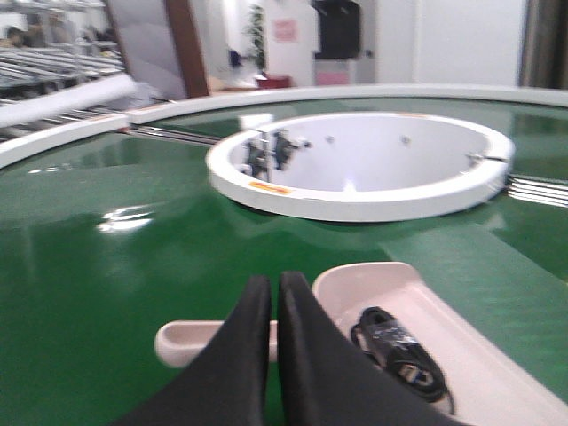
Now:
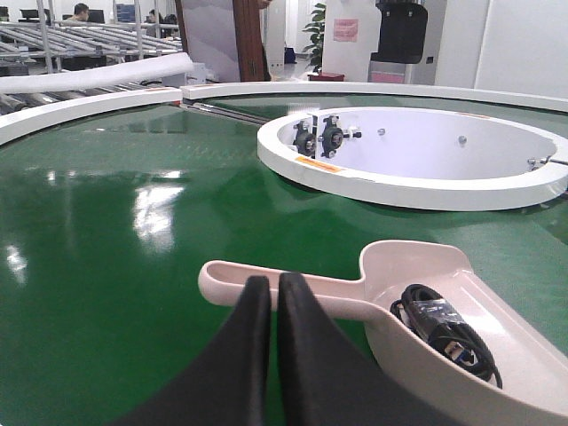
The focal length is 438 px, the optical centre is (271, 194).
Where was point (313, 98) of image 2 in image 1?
[261, 108]
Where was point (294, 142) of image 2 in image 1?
[246, 160]
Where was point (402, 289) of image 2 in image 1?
[359, 312]
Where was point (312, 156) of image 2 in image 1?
[266, 173]
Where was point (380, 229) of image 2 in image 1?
[335, 246]
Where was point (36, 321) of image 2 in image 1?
[3, 399]
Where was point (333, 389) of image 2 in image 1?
on the gripper
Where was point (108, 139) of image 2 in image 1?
[57, 179]
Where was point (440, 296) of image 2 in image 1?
[394, 318]
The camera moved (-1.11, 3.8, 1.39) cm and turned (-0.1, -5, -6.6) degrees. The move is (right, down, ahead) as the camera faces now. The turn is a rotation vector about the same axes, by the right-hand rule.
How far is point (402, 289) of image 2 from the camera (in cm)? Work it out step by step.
In image 1: (359, 312)
Lens distortion: small
Corrected for the turn = (359, 312) rotated by (0.1, 5, 6.6) degrees = (385, 325)
Shift in y = 325 - 289 = 36 px
Pixels from centre = 325 - 194 = 131 px
Depth = (focal length * move down - pixels from centre * move ahead) / shift = (438 * 3.8 - 131 * 1.39) / 36 = (1664.4 - 182.09) / 36 = 1482.31 / 36 = 41.2 cm
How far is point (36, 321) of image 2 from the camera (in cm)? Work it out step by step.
In image 1: (3, 399)
Lens distortion: small
Corrected for the turn = (3, 399) rotated by (0.1, 5, 6.6) degrees = (33, 360)
Shift in y = 360 - 321 = 39 px
Pixels from centre = 360 - 194 = 166 px
Depth = (focal length * move down - pixels from centre * move ahead) / shift = (438 * 3.8 - 166 * 1.39) / 39 = (1664.4 - 230.74) / 39 = 1433.66 / 39 = 36.8 cm
